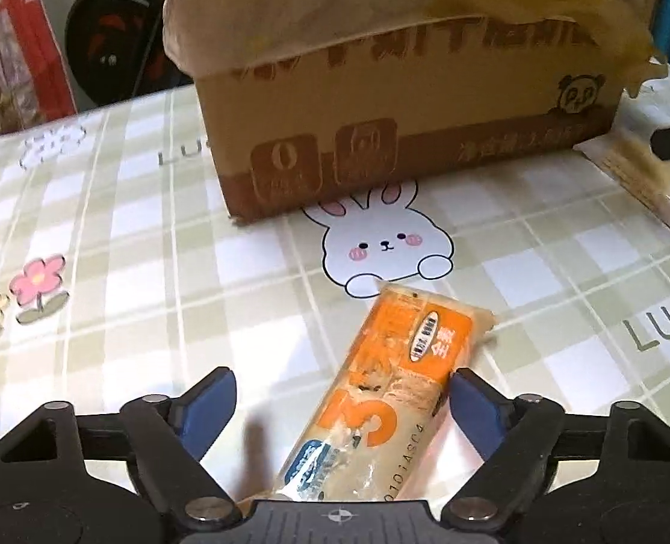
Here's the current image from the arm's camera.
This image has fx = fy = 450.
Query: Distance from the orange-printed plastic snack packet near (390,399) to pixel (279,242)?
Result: About 12.5 cm
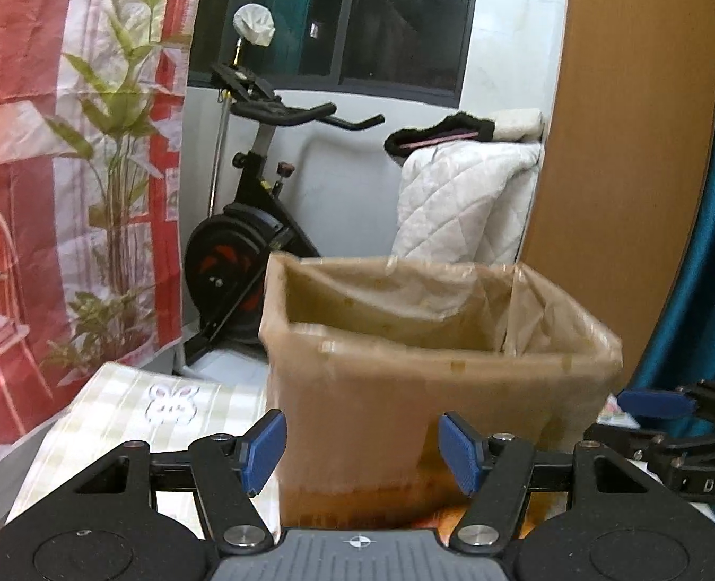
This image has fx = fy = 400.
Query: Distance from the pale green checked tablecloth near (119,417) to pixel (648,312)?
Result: About 88.7 cm
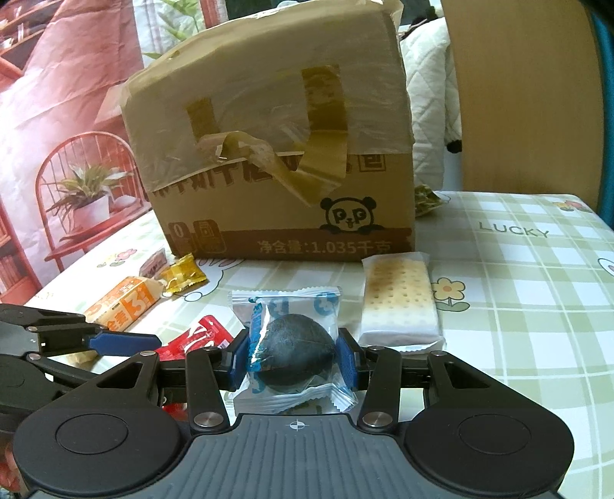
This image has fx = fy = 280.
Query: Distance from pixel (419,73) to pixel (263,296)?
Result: About 71.9 cm
